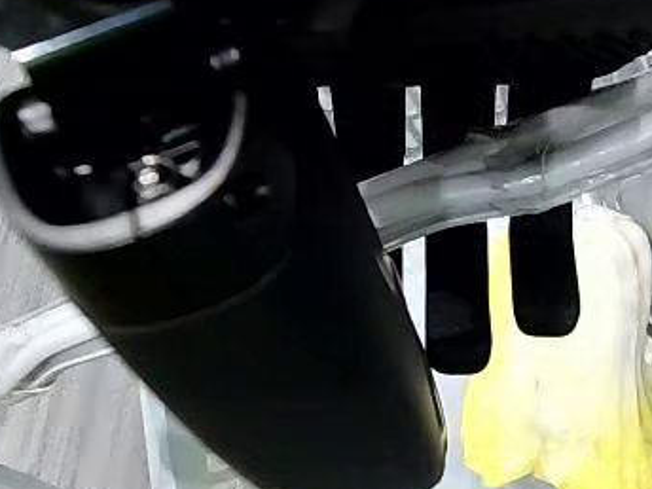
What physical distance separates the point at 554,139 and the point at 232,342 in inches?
2.41

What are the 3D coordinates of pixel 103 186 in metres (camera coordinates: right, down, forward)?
(-0.021, -0.005, 0.059)

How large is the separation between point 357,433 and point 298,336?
0.019 meters

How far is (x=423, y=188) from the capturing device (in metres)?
0.094

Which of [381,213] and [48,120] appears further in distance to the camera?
[381,213]

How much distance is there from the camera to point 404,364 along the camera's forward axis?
7.3 centimetres

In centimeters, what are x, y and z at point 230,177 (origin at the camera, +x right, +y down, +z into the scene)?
(-0.9, -0.6, 5.4)

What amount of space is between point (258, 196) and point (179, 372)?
0.022 metres

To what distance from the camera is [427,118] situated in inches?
3.82

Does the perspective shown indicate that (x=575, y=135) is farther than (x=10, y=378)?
No

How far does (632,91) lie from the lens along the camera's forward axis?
92mm

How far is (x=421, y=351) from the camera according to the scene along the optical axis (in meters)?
0.078

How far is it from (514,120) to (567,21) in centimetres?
4.0

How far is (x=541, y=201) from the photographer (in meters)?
0.091

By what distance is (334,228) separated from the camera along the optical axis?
61mm

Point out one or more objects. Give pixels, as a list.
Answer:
- yellow cabbage (575, 397)

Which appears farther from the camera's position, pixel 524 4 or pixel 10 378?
pixel 10 378

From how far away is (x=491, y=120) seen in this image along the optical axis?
0.097 metres
